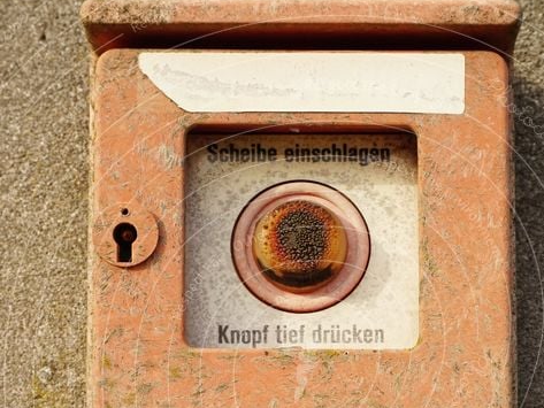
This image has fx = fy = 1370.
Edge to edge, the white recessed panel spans 7.1 cm.
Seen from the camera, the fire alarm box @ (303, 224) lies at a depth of 41.0 cm.
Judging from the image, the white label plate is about 9.6 cm long.
